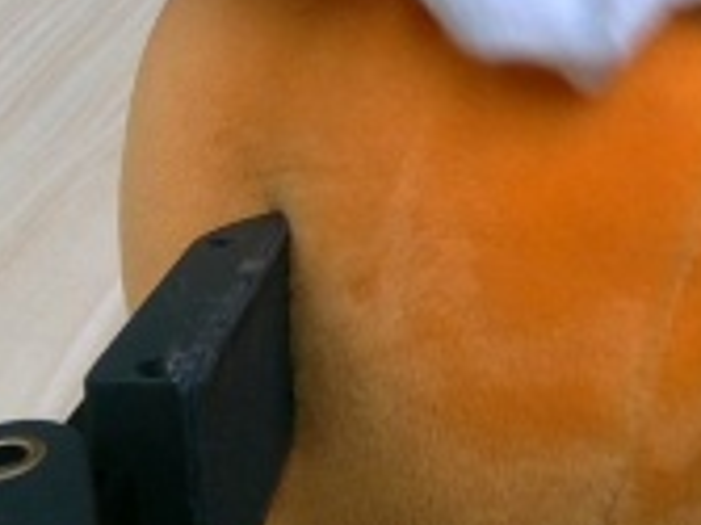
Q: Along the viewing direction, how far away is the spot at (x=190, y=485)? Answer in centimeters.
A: 6.7
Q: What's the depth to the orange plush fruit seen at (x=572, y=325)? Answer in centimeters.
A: 7.6
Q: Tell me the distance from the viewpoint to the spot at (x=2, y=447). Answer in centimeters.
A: 6.8
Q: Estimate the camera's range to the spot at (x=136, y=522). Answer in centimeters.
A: 6.8
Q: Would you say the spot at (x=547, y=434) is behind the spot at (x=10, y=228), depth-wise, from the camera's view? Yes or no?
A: no
